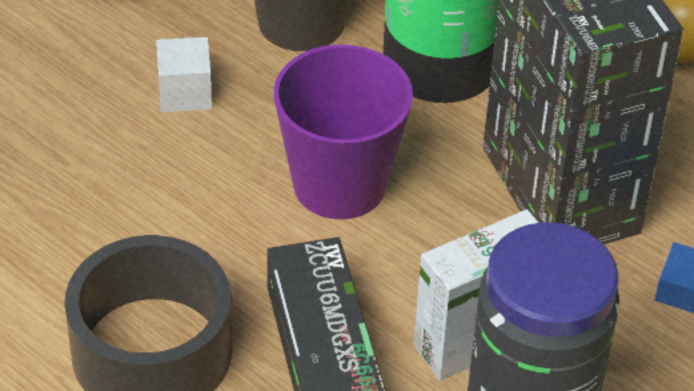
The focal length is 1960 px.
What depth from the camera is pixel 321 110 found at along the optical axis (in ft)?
3.928

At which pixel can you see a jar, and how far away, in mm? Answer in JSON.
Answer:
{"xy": [540, 356], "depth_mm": 961}

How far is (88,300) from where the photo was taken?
3.621ft

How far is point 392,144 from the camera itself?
1.144m

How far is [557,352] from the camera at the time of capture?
95.8 cm

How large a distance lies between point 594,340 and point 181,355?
0.230 meters

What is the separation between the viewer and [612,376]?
43.81 inches

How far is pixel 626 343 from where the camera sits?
3.704 ft

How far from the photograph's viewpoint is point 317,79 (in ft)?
3.877

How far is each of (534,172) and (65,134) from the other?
0.298 meters

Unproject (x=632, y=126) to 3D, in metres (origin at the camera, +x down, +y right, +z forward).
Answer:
(-0.039, 0.160, 1.104)

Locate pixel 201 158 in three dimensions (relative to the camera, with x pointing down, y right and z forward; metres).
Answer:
(-0.023, -0.090, 1.217)

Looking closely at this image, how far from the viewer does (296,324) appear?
3.557 feet

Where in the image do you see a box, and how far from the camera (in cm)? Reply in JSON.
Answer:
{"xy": [580, 80], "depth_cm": 105.9}
